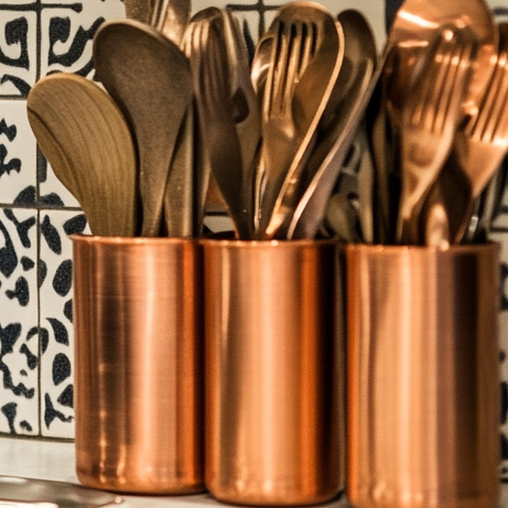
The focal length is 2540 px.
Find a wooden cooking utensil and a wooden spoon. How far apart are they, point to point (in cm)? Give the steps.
Wooden cooking utensil: at (87, 150), depth ≈ 138.2 cm
Wooden spoon: at (147, 101), depth ≈ 136.8 cm
Difference in the image plane ≈ 4.1 cm
Depth difference = 138.2 − 136.8 = 1.4 cm
Distance = √(difference in the image plane² + depth difference²) = √(4.1² + 1.4²) = 4.3 cm
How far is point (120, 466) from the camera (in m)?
1.36
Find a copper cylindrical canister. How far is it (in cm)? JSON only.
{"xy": [422, 380], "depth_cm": 129.2}
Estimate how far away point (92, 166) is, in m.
1.38
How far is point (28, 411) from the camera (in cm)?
151.9
